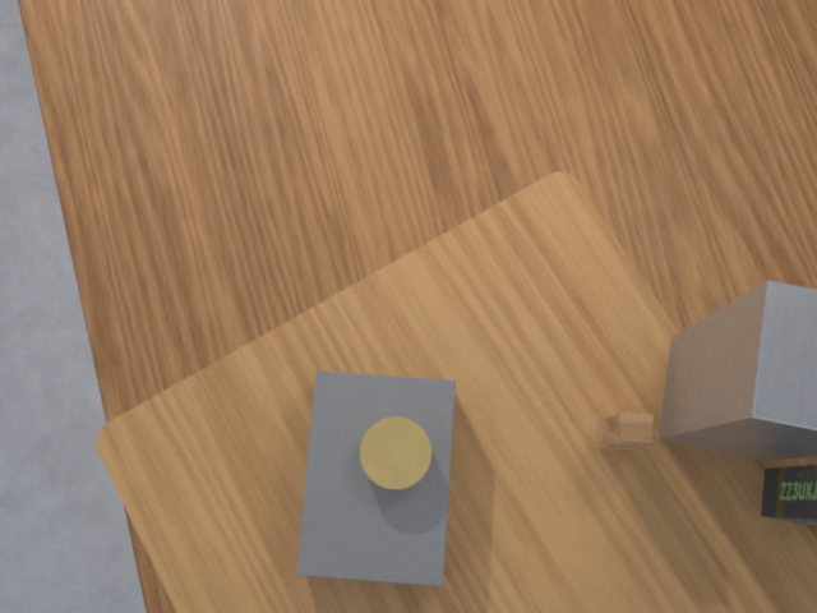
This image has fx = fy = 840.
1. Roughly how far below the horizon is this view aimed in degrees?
77°
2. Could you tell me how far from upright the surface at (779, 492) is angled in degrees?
0°
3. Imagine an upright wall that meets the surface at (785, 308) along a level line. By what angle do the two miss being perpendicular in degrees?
0°
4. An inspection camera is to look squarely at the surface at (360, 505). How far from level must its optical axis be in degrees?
90°
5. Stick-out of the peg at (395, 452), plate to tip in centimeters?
1.7 cm
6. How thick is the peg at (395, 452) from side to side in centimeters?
4.3 cm
